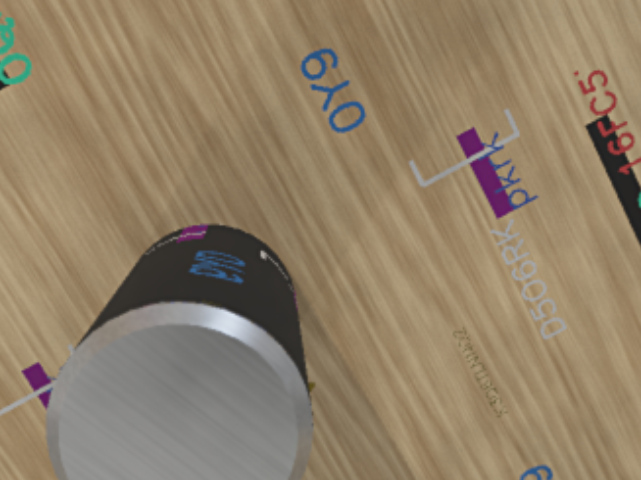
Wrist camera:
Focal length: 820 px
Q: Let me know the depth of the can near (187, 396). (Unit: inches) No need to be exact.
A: About 8 in
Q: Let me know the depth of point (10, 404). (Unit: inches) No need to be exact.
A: About 13 in
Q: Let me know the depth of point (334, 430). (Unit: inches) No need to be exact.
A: About 13 in
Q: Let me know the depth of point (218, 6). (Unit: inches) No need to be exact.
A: About 12 in
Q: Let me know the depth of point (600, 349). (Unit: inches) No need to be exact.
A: About 13 in
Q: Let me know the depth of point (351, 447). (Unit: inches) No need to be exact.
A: About 13 in
